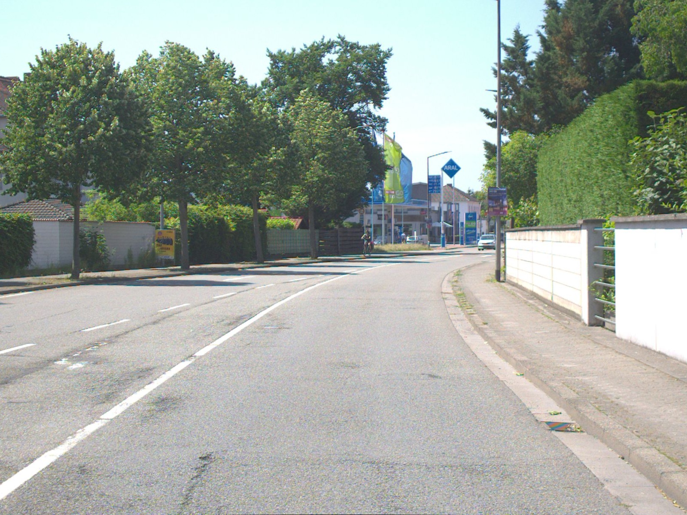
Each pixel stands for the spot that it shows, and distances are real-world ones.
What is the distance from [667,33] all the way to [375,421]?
4406 centimetres

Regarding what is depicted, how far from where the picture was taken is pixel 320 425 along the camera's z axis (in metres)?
11.6

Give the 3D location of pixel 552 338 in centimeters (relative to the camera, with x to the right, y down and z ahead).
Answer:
(286, 110, 2016)

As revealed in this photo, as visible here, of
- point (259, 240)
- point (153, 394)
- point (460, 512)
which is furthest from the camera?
point (259, 240)

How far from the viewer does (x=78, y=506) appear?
8119mm

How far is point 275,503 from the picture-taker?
8243mm

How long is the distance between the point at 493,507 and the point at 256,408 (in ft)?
15.5

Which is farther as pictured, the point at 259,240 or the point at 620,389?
the point at 259,240

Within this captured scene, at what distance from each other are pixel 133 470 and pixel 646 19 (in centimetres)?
4641

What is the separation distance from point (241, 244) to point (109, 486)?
209 feet

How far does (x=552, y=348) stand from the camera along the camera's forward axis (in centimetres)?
1871

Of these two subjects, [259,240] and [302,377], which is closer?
[302,377]

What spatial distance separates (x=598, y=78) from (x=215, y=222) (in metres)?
18.9

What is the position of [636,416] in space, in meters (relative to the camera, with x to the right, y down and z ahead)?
(2.34, 1.26, 11.77)

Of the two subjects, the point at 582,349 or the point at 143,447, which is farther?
the point at 582,349

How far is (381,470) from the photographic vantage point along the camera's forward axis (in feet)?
31.0

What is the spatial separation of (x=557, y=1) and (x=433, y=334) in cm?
5616

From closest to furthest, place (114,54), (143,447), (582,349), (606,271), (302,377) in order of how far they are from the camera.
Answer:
(143,447), (302,377), (582,349), (606,271), (114,54)

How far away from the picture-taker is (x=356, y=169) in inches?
3142

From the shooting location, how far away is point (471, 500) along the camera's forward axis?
8.41m

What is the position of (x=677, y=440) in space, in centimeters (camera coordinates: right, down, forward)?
(238, 129, 1050)

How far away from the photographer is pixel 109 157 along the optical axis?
141ft

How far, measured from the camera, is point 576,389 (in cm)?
1371
